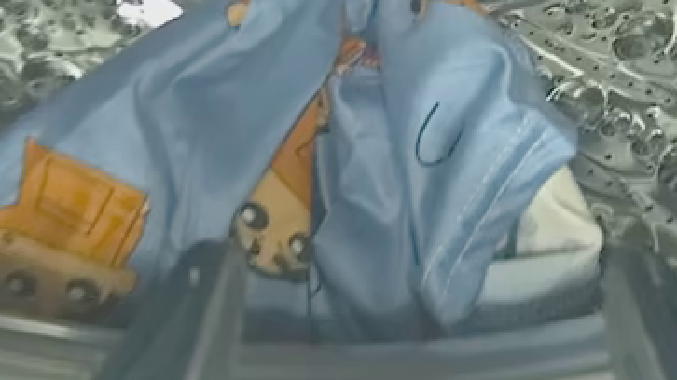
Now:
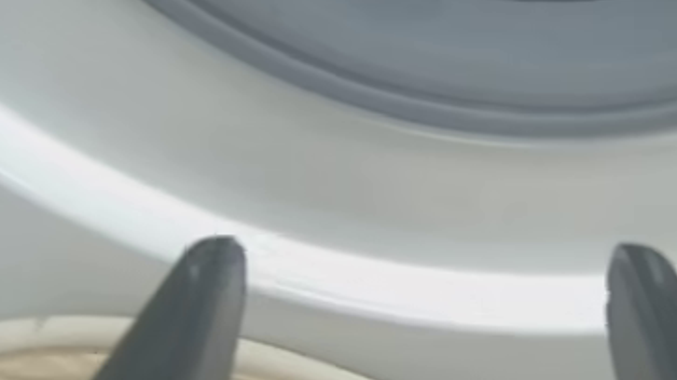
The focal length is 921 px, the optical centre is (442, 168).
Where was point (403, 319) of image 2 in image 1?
out of view
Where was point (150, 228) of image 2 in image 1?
out of view
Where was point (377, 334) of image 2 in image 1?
out of view
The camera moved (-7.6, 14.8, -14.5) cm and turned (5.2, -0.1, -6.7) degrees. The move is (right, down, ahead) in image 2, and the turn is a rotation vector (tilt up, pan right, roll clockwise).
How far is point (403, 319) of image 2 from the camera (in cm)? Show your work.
Same point in image 1: out of view, so can't triangulate
Depth by eye ≈ 34.6 cm
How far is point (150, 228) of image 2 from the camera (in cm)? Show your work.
Same point in image 1: out of view, so can't triangulate
Depth by eye ≈ 32.5 cm
